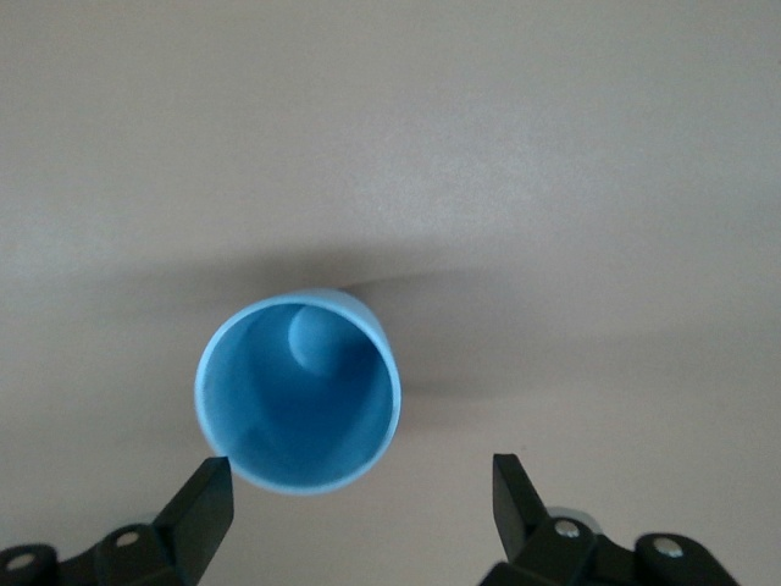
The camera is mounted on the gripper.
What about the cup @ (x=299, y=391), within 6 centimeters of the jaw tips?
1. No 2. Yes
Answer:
1.
